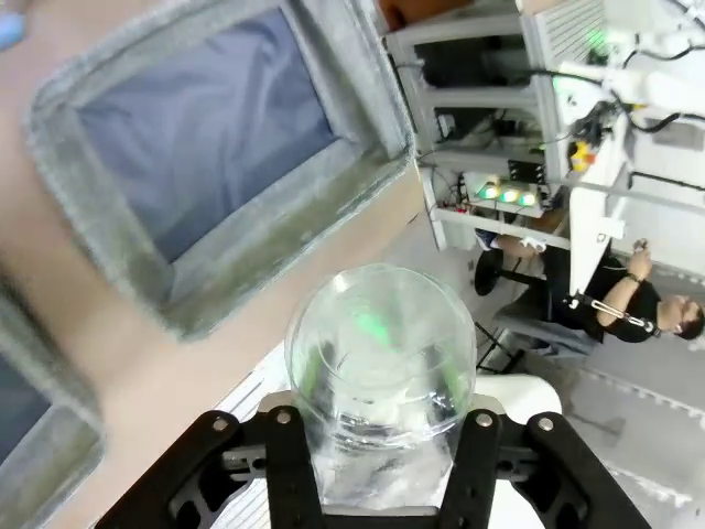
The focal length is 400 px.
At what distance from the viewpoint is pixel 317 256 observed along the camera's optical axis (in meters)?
0.446

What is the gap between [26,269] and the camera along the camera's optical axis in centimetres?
24.1

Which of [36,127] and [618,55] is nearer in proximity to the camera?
[36,127]

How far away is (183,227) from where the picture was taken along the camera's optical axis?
1.068 feet

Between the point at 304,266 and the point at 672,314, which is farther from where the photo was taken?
the point at 672,314

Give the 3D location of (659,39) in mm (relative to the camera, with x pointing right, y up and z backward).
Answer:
(1379, 1054, -1224)

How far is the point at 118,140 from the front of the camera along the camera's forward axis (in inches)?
10.48

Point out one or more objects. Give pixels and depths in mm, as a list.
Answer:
- plastic cup (380, 332): 116 mm

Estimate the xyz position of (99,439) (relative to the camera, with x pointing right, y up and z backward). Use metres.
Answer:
(-0.206, -0.135, -0.253)

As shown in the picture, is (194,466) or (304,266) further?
(304,266)

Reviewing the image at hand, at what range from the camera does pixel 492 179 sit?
2.129 meters

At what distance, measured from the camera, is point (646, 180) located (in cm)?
231.8

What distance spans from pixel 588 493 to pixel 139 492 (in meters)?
0.110

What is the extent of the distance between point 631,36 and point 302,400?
84.35 inches

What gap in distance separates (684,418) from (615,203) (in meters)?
1.587

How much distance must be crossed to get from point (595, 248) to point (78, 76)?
186.5 centimetres

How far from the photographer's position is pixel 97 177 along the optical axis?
261 millimetres

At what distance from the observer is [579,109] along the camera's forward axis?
3.770 feet
